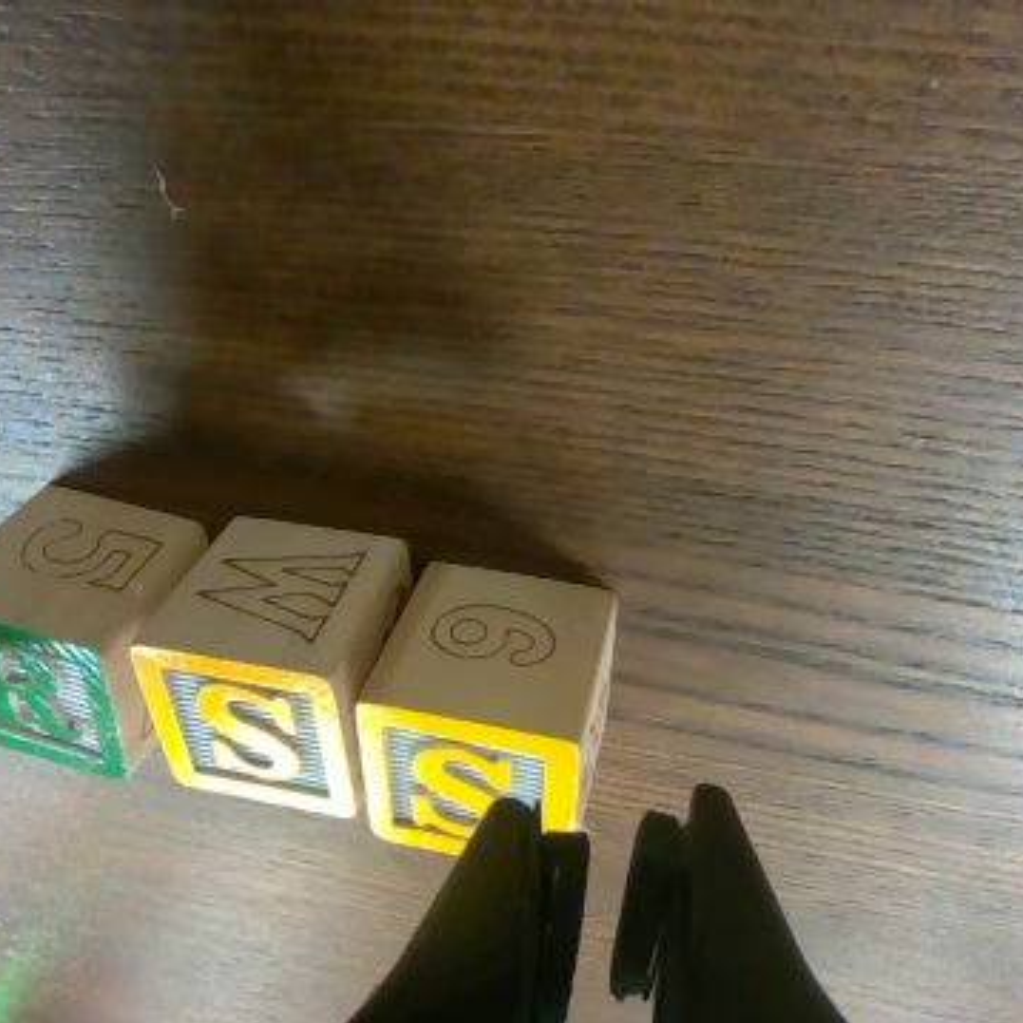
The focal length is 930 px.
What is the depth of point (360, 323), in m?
0.123
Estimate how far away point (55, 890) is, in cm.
24.1
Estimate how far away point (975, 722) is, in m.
0.140
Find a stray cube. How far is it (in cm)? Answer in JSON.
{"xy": [52, 594], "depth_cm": 13.3}
